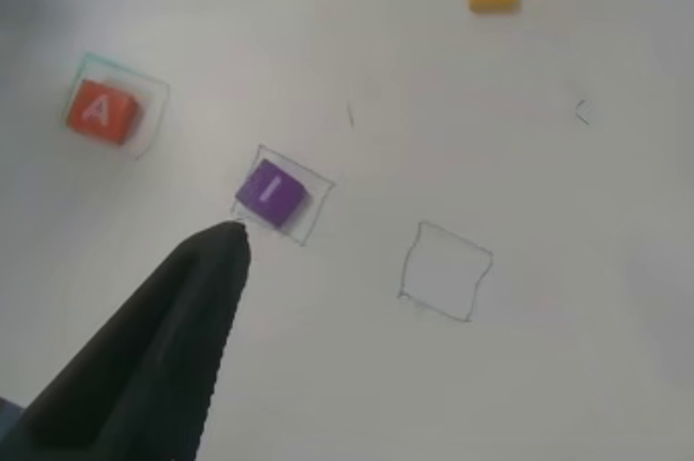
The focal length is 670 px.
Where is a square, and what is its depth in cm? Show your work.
Location: (270, 192)
Edges: (250, 178), (295, 210)
Span in the image = √((295 − 250)² + (210 − 178)²) = 55 px
Physical span ≈ 3.2 cm
Distance from the camera = focal length × physical span ÷ span in the image = 670 × 3.2 ÷ 55 = 39.0 cm
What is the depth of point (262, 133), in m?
0.413
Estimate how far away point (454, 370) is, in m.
0.407
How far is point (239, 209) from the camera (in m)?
0.407
